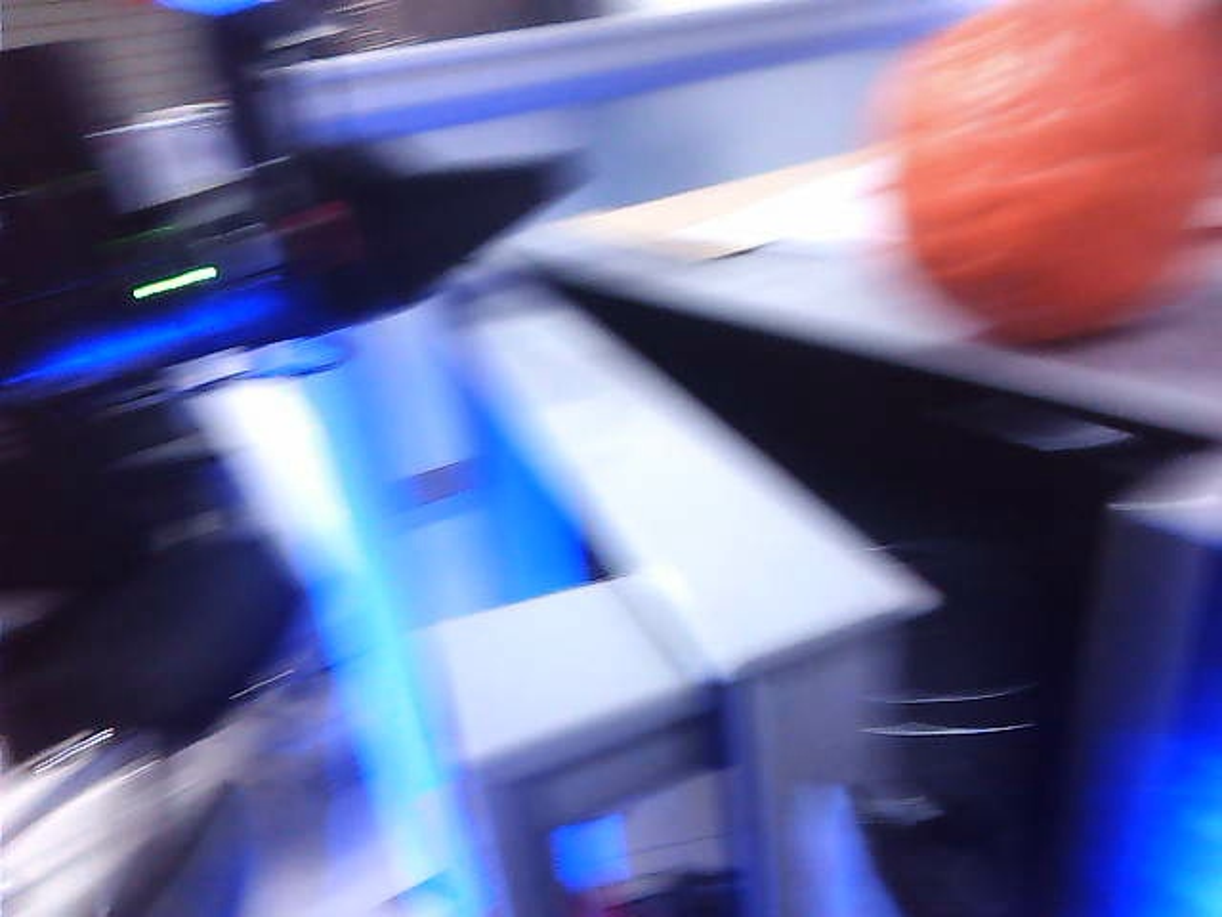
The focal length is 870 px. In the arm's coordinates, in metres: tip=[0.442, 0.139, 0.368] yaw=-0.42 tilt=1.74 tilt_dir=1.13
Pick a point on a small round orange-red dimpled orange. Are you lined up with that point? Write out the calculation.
Small round orange-red dimpled orange: at (1051, 119)
Where the gripper would land, going straight down: (550, 855)
Gap right in the image ≈ 0.094 m
Gap up in the image ≈ 0.101 m
Image right, in the arm's axes = (cos(yaw), sin(yaw)) = (cos(-0.42), sin(-0.42)) = (0.913, -0.408)
Image up, in the arm's axes = (-sin(yaw), cos(yaw)) = (0.408, 0.913)
Move = gap right × image right + gap up × image up = 0.094 × (0.913, -0.408) + 0.101 × (0.408, 0.913) = (0.127, 0.054) m
Goal = tip + move = (0.442, 0.139) + (0.127, 0.054) = (0.569, 0.193) m
Length of the move = √(0.127² + 0.054²) = 0.138 m
Lined up (within 0.02 m)? 0.138 ≥ 0.02, so no
